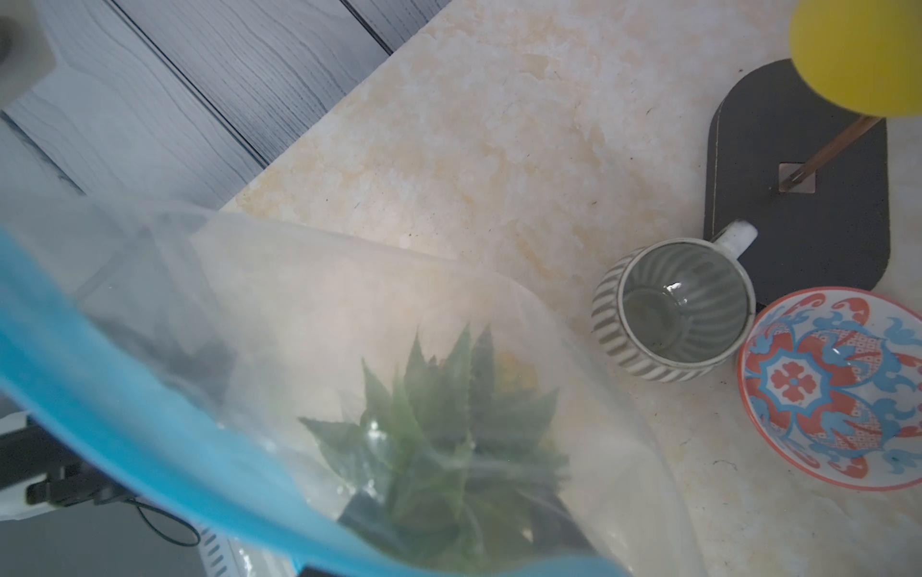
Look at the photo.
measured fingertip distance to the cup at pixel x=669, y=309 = 25.3cm
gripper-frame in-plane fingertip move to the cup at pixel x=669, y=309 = 17.7cm right and 3.4cm down
